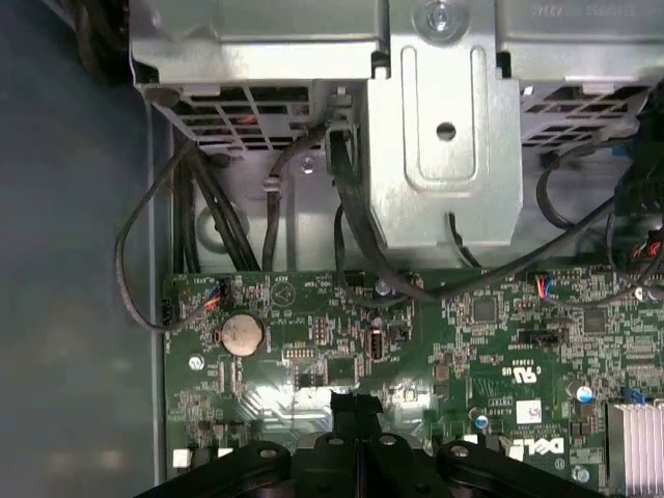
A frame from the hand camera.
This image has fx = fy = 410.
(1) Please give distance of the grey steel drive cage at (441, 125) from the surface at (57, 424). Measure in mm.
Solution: My estimate is 152 mm.
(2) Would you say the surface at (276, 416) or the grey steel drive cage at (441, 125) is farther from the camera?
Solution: The more distant is the surface at (276, 416).
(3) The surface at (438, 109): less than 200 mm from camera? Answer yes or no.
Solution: Yes
